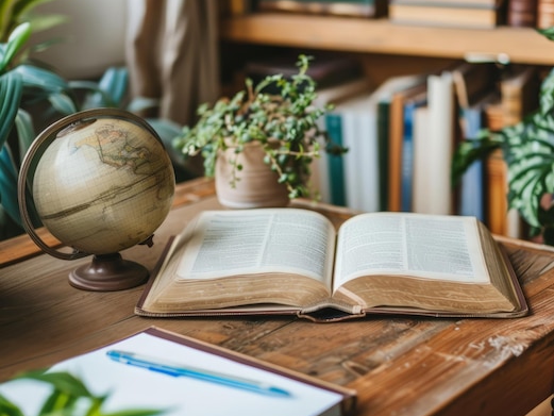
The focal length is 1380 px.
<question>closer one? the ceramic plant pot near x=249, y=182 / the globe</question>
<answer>the globe</answer>
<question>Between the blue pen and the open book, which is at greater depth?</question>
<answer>the open book</answer>
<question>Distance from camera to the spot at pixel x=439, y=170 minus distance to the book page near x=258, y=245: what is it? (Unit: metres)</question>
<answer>0.6 m</answer>
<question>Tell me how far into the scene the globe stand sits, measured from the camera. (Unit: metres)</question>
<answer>1.3 m</answer>
